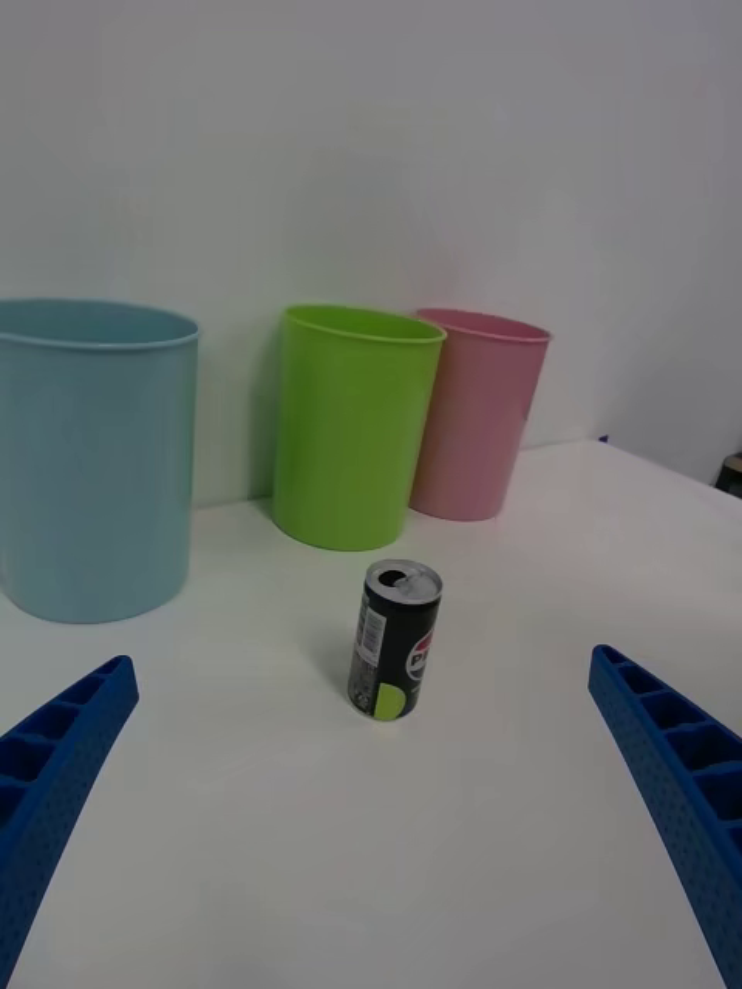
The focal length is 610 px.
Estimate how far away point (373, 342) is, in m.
0.53
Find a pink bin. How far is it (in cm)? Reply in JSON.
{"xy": [486, 382], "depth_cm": 65.5}
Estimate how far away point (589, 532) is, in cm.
75.0
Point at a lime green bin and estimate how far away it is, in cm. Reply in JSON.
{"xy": [354, 407], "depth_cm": 56.2}
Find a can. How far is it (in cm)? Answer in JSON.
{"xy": [398, 615], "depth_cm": 39.0}
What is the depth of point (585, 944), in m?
0.30
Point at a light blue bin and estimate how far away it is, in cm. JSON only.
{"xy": [96, 430], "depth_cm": 40.9}
